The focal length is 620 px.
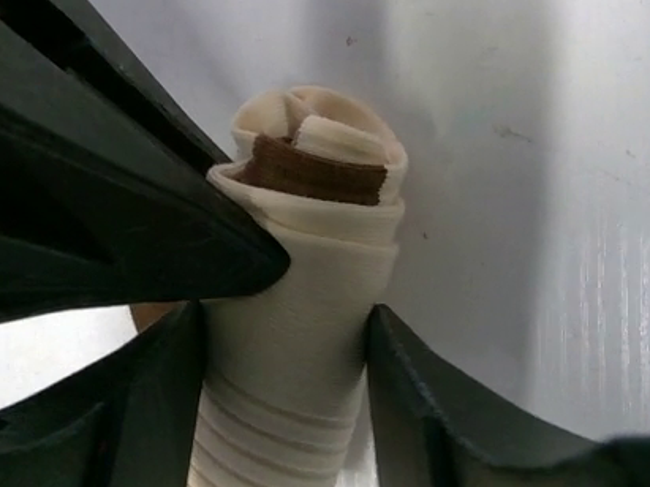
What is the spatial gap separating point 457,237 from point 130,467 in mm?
102

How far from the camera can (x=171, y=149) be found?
129 mm

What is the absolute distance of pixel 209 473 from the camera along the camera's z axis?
145mm

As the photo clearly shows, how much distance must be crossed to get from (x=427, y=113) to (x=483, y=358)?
0.210 ft

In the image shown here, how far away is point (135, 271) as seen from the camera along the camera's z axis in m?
0.11

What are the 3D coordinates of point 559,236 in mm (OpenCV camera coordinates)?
(56, -2, 149)

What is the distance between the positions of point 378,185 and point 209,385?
0.06 m

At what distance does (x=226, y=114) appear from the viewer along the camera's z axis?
182 millimetres

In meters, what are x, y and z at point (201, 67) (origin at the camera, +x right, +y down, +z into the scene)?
(-0.037, -0.053, 0.184)

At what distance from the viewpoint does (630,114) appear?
141 millimetres

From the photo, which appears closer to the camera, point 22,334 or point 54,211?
point 54,211

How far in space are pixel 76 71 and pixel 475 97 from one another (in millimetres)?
93

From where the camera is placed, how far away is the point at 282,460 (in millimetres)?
141

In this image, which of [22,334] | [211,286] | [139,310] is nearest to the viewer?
[211,286]

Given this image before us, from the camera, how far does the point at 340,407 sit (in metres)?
0.14

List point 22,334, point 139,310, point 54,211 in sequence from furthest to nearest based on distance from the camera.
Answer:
point 22,334
point 139,310
point 54,211

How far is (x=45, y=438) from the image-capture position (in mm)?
66

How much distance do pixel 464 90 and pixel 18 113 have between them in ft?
0.35

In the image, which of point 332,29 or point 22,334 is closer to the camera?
point 332,29

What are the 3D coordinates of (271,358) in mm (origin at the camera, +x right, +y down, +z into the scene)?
(-12, 25, 134)

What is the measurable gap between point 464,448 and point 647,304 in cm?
9.8

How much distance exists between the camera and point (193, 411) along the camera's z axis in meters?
0.13

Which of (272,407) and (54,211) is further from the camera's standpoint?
(272,407)
